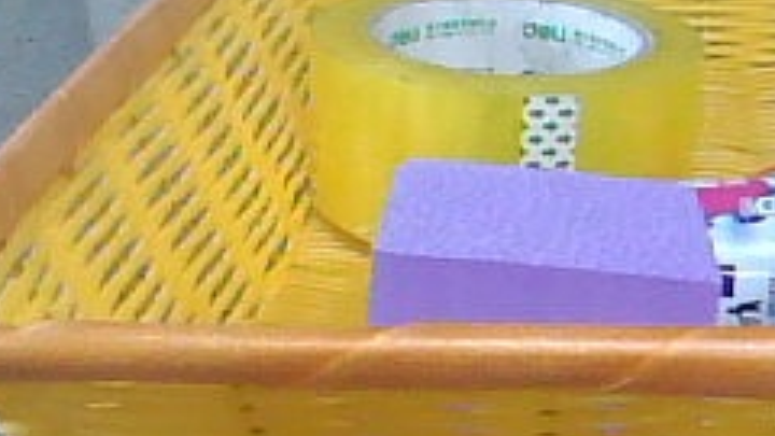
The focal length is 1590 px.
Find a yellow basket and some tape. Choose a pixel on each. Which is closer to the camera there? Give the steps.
Yellow basket: at (130, 289), depth ≈ 32.4 cm
Tape: at (434, 69), depth ≈ 41.0 cm
Comparison: 32.4 < 41.0
Closer: yellow basket
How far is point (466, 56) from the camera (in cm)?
48.4
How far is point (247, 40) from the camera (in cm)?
46.2
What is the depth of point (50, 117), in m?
0.32
